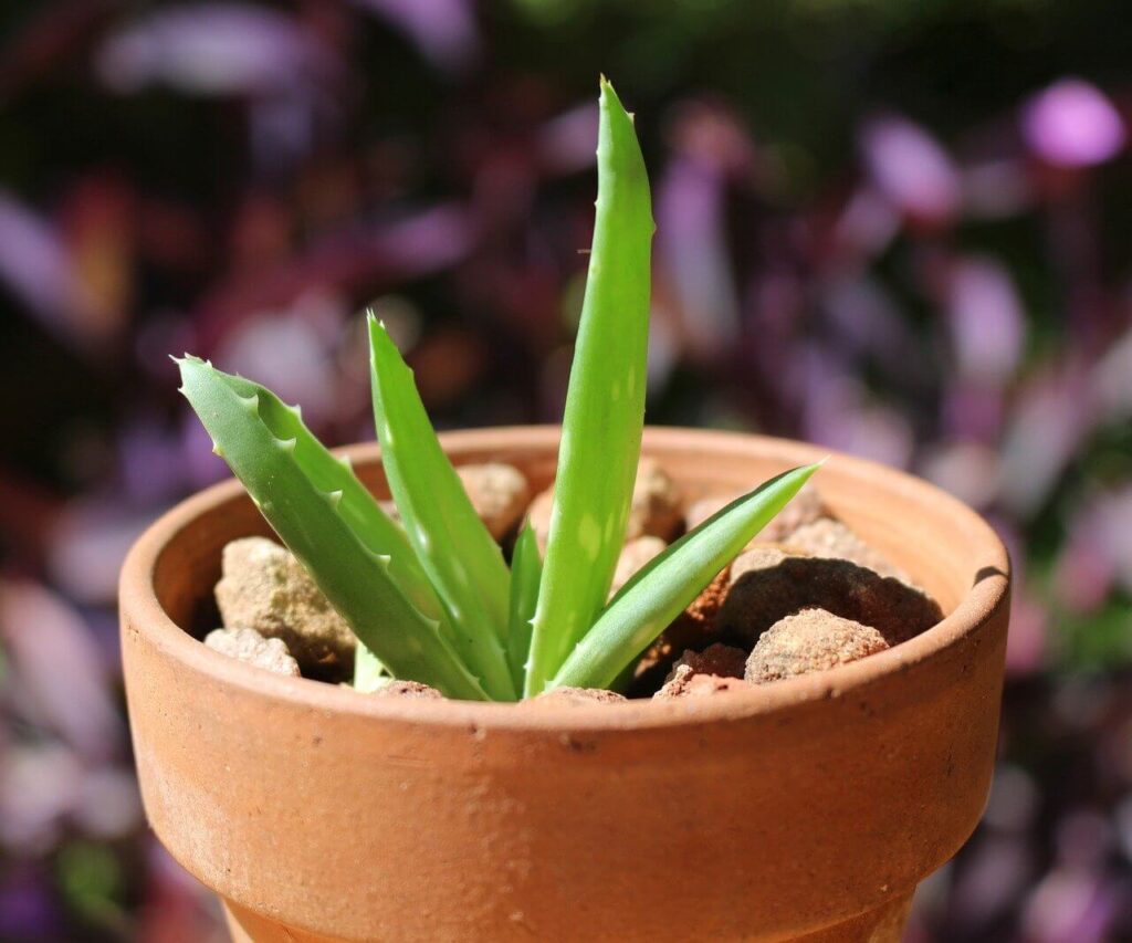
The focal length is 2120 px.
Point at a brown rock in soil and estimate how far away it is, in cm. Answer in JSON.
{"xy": [817, 587], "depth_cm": 26.8}
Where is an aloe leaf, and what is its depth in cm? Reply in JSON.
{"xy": [598, 399], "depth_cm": 25.9}
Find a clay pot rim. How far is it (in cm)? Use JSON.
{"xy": [561, 711], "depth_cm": 22.4}
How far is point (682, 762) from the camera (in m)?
0.226
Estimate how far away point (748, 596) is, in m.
0.269
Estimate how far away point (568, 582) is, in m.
0.265
